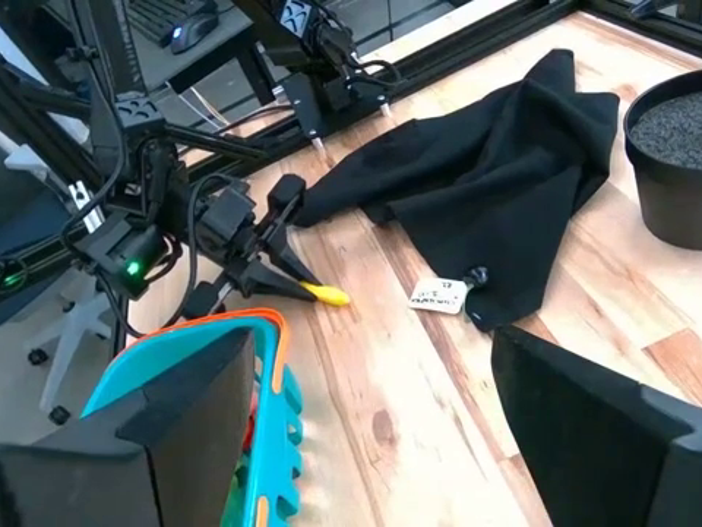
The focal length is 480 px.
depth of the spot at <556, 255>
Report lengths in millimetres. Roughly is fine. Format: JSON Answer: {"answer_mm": 418}
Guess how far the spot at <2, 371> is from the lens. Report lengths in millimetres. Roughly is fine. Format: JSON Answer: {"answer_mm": 1955}
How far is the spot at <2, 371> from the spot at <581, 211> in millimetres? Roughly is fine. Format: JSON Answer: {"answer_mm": 2335}
